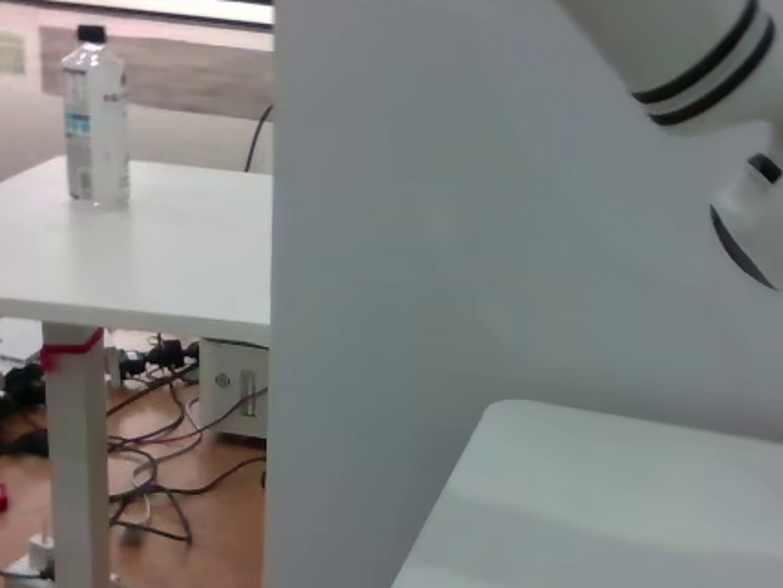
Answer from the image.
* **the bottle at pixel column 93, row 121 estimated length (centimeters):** 17
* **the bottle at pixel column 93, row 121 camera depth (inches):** 39
